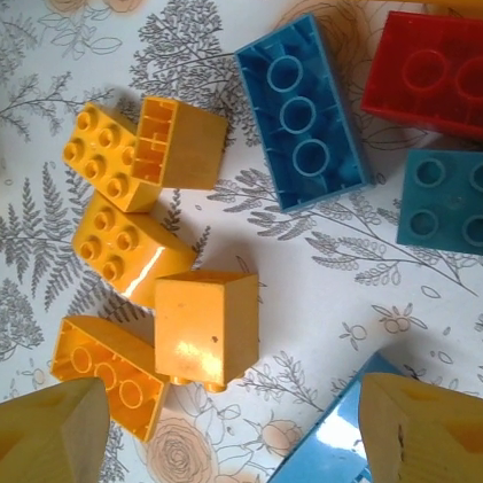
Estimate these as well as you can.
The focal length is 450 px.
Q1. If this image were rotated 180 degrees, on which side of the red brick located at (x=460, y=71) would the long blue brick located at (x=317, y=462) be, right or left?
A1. right

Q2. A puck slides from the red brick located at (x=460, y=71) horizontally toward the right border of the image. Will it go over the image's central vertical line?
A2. no

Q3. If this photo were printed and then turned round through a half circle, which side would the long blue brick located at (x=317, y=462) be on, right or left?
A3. left

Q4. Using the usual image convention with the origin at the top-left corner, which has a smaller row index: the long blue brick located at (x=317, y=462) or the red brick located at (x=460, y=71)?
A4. the red brick

